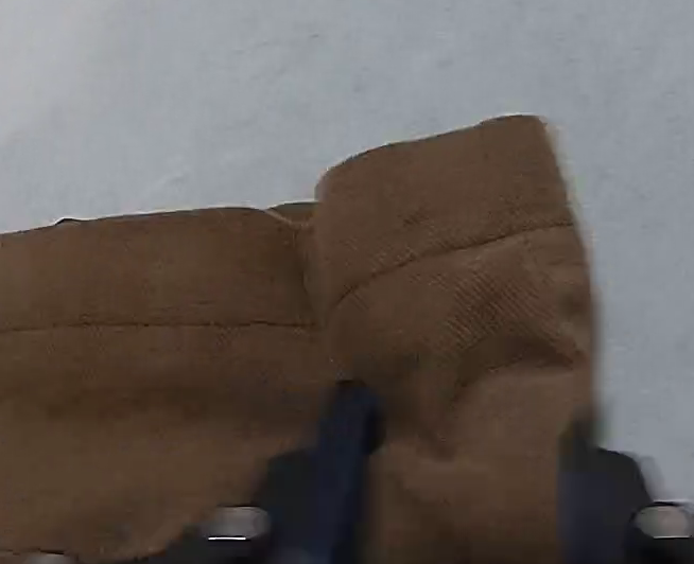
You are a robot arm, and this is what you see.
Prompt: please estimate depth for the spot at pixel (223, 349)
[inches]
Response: 5.7 inches

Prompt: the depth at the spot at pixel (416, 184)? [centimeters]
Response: 13.3 centimeters

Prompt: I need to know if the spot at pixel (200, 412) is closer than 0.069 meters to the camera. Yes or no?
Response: no

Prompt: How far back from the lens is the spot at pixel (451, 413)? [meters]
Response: 0.118 meters

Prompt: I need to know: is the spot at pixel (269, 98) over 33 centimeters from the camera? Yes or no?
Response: no

